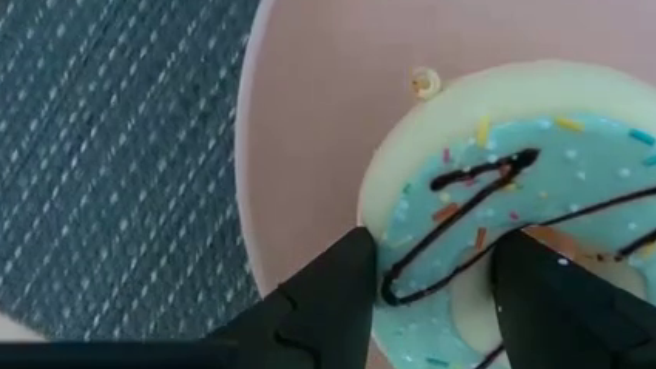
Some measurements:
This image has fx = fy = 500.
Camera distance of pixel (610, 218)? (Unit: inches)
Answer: Approximately 3.4 inches
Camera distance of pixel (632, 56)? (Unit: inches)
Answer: Approximately 4.3 inches
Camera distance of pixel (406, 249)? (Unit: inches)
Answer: Approximately 3.6 inches
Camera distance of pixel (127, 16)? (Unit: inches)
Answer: Approximately 5.1 inches
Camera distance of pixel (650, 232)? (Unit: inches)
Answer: Approximately 3.4 inches
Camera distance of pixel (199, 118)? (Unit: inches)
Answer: Approximately 5.3 inches
